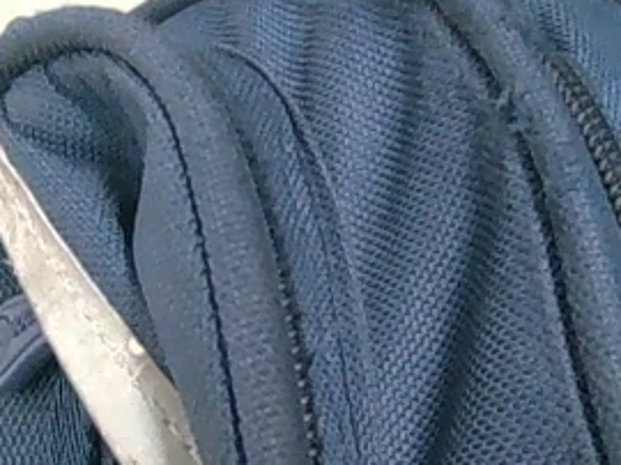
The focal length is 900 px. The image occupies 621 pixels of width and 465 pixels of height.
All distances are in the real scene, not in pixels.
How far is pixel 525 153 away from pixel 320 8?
34 mm

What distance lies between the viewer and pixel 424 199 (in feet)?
0.353

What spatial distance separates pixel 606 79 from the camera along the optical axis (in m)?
0.111

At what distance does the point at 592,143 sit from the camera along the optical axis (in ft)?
0.347

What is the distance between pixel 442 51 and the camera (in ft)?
0.376

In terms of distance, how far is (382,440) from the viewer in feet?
0.321

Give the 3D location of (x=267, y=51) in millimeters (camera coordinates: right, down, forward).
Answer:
(-6, -23, 118)

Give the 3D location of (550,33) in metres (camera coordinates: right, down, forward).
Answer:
(0.030, -0.025, 0.116)

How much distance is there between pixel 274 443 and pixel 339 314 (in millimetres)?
21

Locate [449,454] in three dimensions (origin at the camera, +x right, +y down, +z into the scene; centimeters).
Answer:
(1.5, 2.5, 9.8)

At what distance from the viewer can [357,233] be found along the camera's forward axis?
10.6cm

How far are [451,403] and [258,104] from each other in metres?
0.043

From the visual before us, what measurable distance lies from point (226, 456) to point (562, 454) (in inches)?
1.41

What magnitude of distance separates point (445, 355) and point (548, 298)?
0.043 ft

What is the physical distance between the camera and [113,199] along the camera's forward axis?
0.380 feet

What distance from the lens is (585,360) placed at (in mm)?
96

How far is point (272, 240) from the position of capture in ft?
0.320
